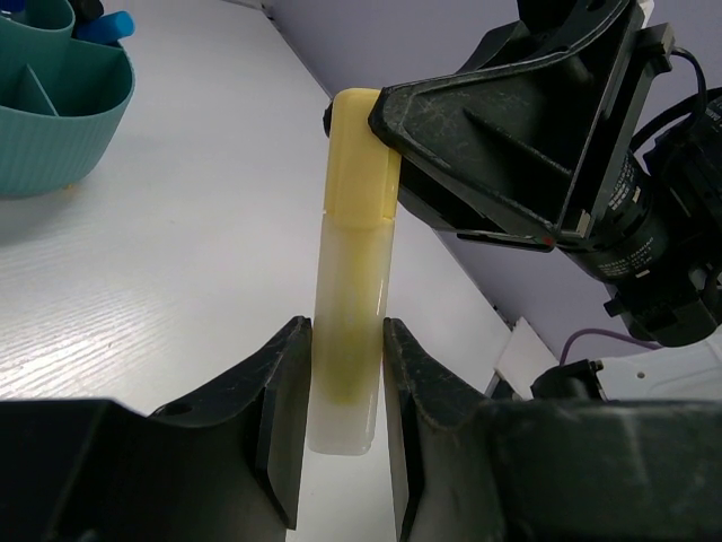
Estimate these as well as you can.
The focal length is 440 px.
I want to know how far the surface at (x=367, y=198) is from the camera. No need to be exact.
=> 14 centimetres
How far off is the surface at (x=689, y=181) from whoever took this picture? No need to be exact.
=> 21 centimetres
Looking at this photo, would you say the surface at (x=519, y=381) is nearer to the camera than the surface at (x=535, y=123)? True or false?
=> false
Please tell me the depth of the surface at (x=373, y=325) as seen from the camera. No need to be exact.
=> 15 centimetres
